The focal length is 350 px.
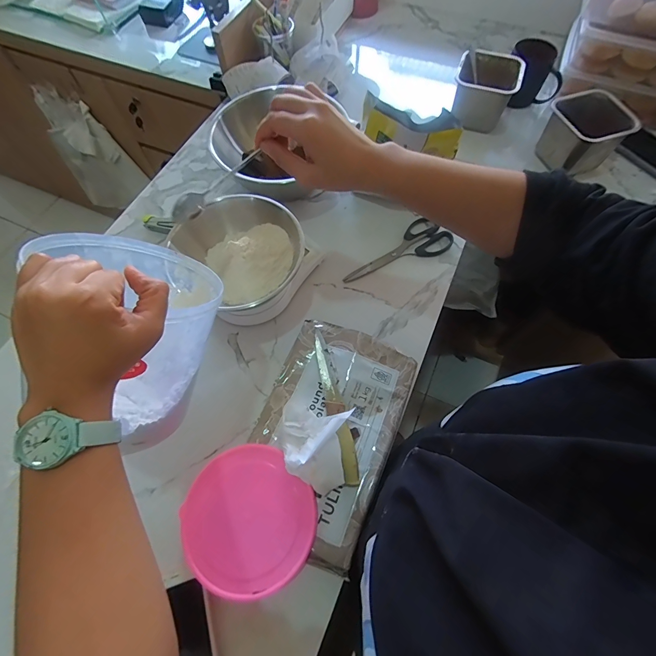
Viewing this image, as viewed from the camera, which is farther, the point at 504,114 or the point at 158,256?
the point at 504,114

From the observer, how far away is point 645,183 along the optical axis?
646 millimetres

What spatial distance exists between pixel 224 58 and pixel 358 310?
603mm

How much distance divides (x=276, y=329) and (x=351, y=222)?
0.241m

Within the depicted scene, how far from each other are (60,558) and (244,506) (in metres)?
0.255

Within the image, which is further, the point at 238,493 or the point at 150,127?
the point at 150,127

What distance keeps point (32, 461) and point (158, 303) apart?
4.70 inches

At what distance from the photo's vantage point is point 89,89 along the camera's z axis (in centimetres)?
97.2

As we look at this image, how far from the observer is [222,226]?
17.74 inches

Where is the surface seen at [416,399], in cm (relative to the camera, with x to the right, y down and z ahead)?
(32.6, 26.5, 128.7)

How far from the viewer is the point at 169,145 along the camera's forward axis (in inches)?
40.58

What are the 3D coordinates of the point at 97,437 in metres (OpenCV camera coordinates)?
(-0.147, 0.070, 0.224)

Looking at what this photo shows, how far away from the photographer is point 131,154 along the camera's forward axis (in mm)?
1157

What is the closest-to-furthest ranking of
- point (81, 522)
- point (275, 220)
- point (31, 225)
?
point (81, 522) → point (275, 220) → point (31, 225)

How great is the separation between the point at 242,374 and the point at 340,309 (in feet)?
0.600

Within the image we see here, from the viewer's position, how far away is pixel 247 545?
0.408m

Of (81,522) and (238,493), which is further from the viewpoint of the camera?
(238,493)

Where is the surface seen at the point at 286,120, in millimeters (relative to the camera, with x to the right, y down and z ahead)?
(-38, -191, 322)

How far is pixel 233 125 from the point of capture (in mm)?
591

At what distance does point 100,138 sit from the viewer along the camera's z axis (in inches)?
42.63

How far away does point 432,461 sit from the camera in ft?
0.755

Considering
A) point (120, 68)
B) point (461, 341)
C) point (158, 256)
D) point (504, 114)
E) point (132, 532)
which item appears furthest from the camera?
point (461, 341)

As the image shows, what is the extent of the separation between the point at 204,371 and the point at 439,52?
3.238ft
